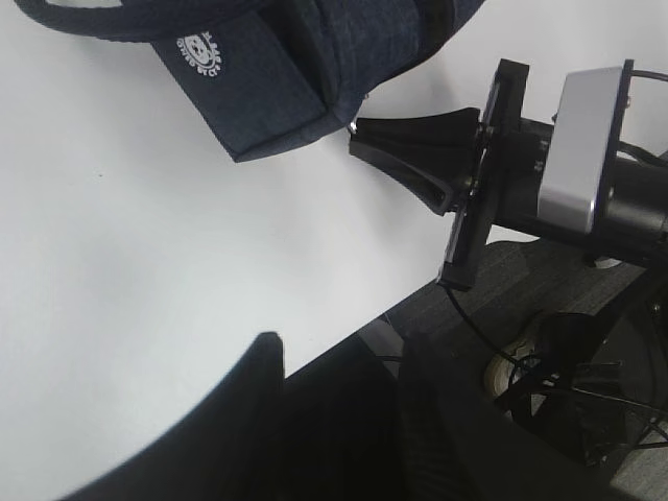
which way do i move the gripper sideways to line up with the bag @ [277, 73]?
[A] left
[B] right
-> A
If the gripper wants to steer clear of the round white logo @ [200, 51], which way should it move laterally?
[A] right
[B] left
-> A
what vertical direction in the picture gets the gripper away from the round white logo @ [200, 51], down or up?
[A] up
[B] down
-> B
